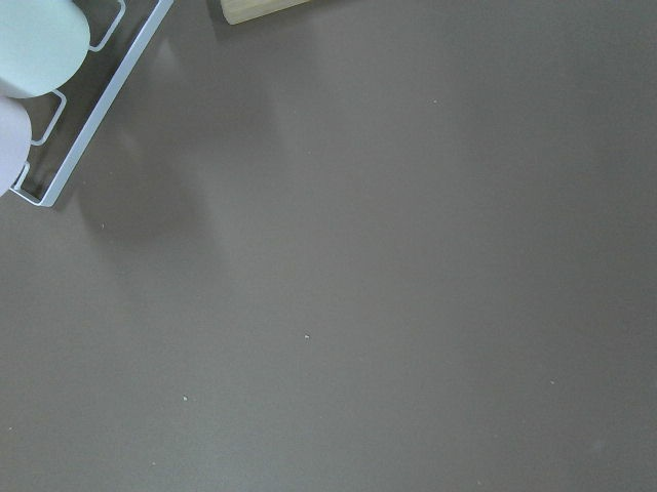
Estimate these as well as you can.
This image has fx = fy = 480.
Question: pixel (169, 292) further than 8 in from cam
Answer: Yes

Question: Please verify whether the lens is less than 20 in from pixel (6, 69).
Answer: Yes

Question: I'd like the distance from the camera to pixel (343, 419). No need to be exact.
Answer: ~15 in

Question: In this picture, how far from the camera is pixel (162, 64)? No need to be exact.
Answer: ~15 in

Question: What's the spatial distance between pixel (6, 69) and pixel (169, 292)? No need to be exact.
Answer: ~7 in

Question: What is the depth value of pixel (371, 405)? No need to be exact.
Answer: ~15 in

